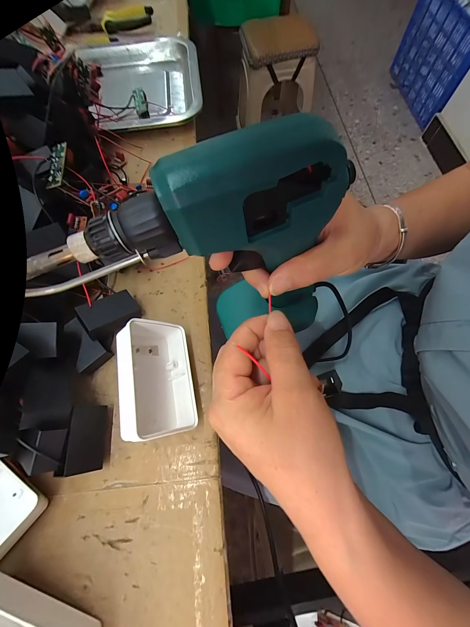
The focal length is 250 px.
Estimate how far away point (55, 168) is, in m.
0.226
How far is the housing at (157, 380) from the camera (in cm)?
21.2
